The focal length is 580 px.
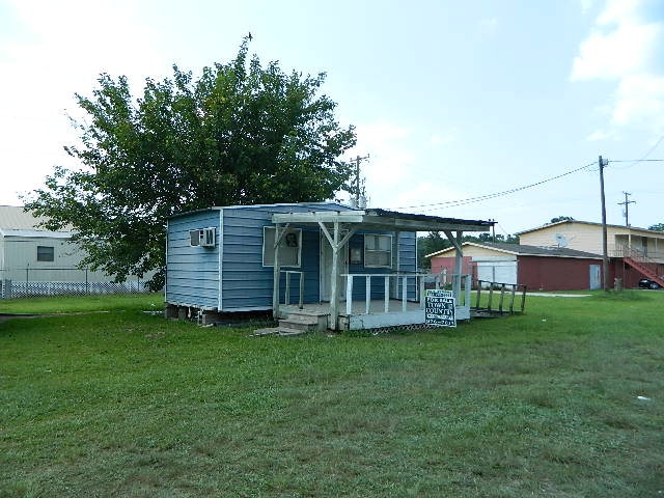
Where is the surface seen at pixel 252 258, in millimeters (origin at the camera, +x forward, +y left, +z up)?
(12930, 1782, -221)

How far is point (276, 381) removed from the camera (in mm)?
6816

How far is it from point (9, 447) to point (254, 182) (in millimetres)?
13281

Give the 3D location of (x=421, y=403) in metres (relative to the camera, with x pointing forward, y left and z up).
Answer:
(5.77, -0.90, -1.54)

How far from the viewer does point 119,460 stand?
13.4 feet

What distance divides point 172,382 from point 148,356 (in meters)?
2.23

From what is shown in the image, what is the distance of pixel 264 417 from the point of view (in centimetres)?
523

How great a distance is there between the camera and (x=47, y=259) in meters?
26.6

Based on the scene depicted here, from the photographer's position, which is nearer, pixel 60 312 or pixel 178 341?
pixel 178 341

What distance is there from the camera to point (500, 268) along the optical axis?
112 feet

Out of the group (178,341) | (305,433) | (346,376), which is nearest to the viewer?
(305,433)

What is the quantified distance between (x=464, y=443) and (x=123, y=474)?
98.5 inches

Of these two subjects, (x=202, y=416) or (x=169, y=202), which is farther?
(x=169, y=202)

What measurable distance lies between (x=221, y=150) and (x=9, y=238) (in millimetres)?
14108

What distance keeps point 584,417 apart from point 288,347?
5.18m

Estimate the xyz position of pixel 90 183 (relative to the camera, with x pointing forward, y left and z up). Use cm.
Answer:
(1606, 673, 184)

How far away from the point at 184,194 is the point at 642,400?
1385cm

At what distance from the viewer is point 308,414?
5.34 metres

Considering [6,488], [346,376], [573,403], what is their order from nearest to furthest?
1. [6,488]
2. [573,403]
3. [346,376]

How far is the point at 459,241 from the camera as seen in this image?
13633 mm

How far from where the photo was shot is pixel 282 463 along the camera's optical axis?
161 inches

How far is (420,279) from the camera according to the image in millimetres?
14117
